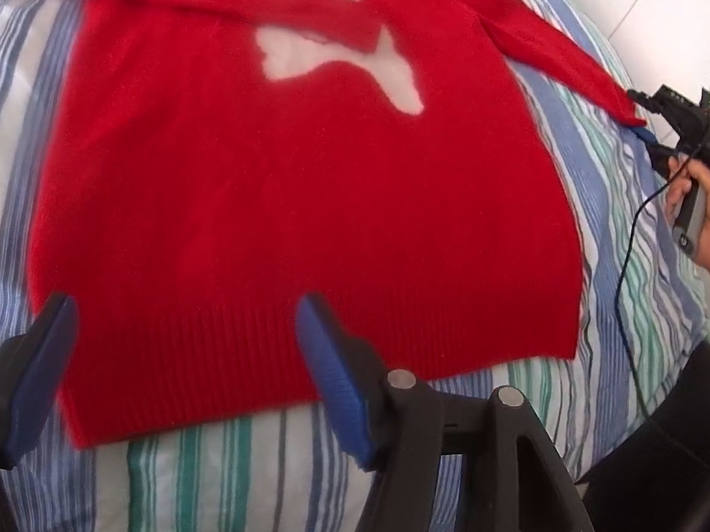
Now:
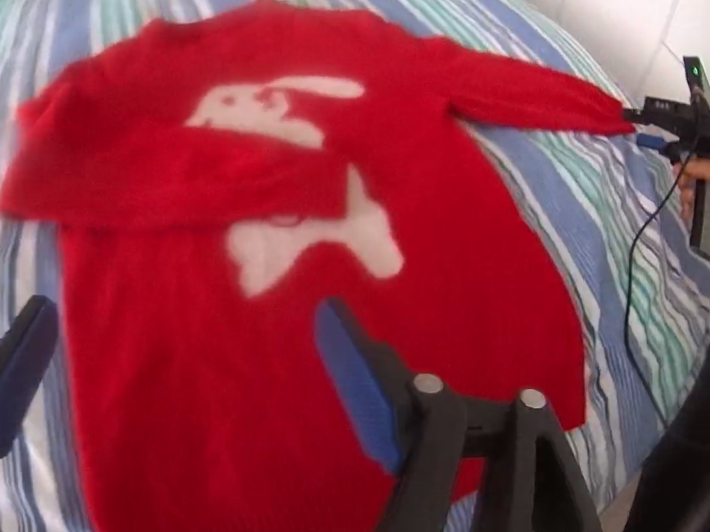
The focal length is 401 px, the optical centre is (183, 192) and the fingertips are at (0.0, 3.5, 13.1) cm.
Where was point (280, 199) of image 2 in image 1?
[313, 20]
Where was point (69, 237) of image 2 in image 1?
[97, 2]
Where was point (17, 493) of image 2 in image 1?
out of view
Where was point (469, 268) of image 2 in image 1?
[483, 144]
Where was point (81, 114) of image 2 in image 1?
out of view
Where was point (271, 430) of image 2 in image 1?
[266, 210]
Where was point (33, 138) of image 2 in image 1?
out of view
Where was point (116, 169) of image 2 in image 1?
out of view
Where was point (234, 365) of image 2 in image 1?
[239, 134]
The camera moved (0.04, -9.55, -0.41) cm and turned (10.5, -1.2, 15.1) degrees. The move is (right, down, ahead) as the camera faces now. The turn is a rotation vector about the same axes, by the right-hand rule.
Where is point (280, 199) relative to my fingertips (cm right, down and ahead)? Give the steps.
In image 1: (313, 20)
Lens distortion: too large to triangulate
Depth by eye ≈ 26.9 cm
Right of the camera = (x - centre x) · depth / focal length = (280 - 183) · 26.9 / 401 = 6.5 cm
Down from the camera = (y - centre y) · depth / focal length = (199 - 192) · 26.9 / 401 = 0.5 cm
From the fingertips = (right, down, depth) - fingertips = (6.5, 0.5, 26.9) - (0.0, 3.5, 13.1) = (6.5, -3.0, 13.8) cm
If I closed now, would that point be between the fingertips? no
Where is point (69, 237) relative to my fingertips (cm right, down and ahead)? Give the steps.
In image 1: (97, 2)
Lens distortion: too large to triangulate
Depth by eye ≈ 27.3 cm
Right of the camera ≈ -8.0 cm
Down from the camera ≈ 3.1 cm
From the fingertips = (right, down, depth) - fingertips = (-8.0, 3.1, 27.3) - (0.0, 3.5, 13.1) = (-8.0, -0.4, 14.2) cm
If I closed now, would that point be between the fingertips? no
